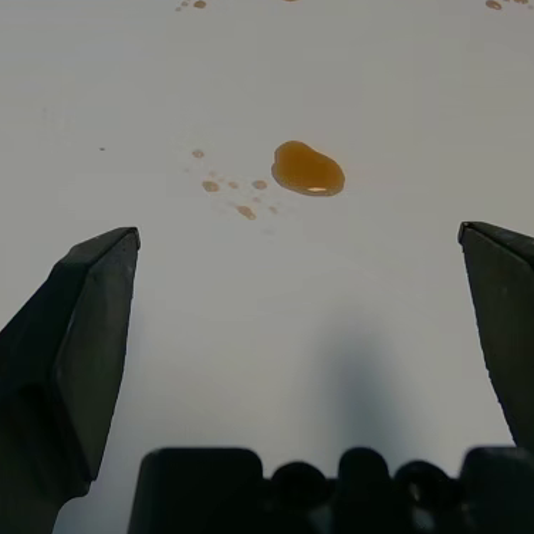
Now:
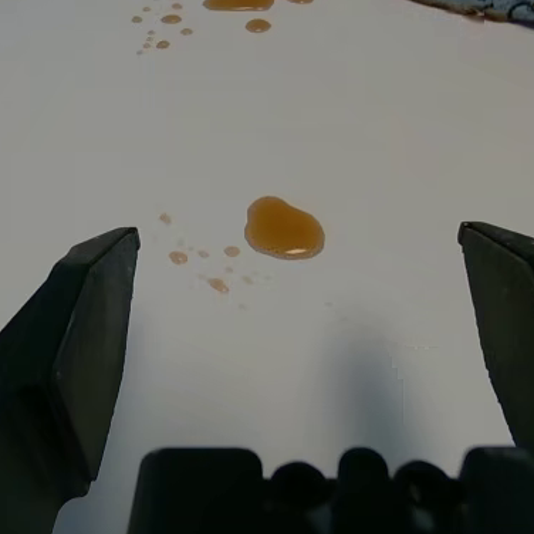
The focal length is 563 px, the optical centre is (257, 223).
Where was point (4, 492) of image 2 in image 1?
on the gripper
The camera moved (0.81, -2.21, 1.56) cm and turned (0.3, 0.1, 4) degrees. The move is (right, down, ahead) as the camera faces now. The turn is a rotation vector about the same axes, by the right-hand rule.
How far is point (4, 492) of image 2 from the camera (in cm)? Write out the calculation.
Match in image 1: it moves with the camera, so can't triangulate
Estimated depth ≈ 6.9 cm
